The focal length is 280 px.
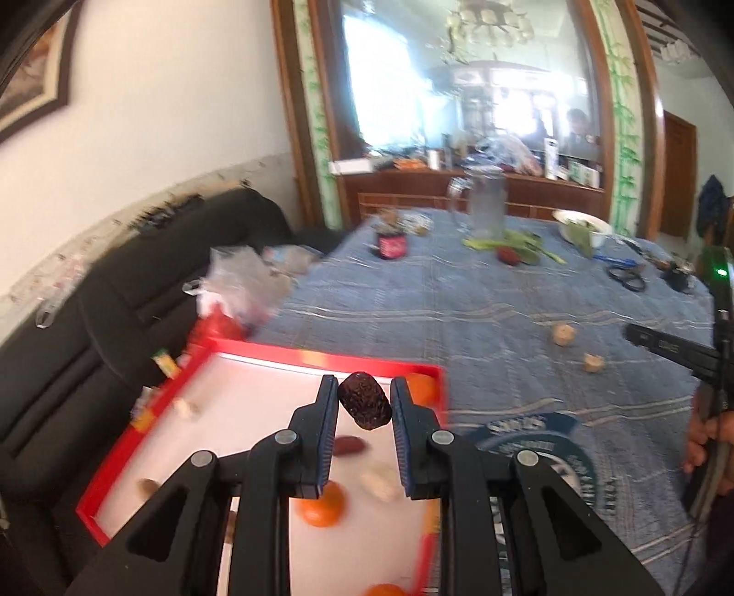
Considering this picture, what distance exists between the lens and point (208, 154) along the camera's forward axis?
1.089 metres

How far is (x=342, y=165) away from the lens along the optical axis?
45.42 inches

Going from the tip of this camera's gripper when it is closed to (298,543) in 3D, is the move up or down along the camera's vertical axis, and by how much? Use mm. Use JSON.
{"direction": "down", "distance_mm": 118}

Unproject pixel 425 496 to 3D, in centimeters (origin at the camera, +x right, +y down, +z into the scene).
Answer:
(1.7, 5.2, 6.5)

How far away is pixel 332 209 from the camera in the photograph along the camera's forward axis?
152.5 centimetres

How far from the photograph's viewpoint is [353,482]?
0.179 m

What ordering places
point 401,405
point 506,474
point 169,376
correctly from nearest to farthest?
point 506,474, point 401,405, point 169,376

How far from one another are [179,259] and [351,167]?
81.3cm

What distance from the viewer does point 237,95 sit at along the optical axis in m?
1.098

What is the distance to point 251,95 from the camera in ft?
3.829

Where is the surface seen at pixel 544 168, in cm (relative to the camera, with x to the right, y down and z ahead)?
(68.2, -53.9, 81.6)

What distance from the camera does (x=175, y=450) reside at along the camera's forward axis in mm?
191

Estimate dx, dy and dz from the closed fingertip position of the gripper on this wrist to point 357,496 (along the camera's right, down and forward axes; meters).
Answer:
(-0.005, 0.096, 0.038)

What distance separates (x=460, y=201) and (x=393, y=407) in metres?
1.070

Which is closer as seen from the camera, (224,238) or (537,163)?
(537,163)

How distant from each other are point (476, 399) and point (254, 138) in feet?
5.440

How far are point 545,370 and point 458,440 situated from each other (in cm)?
22.9

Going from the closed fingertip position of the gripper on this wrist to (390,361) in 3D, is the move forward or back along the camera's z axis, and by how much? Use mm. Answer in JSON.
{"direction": "forward", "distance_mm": 121}

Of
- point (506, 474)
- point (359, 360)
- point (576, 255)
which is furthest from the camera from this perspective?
point (576, 255)

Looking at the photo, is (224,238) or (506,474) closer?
(506,474)

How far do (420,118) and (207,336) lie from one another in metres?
1.250

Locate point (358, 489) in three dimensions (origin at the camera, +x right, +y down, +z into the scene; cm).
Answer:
(-0.4, 12.8, 17.3)

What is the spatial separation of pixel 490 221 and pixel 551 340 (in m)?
0.300

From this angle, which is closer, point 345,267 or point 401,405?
point 401,405

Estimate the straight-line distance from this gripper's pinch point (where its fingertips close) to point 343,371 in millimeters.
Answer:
144

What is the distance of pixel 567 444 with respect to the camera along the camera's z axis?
16.6 cm

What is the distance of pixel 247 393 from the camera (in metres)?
0.258
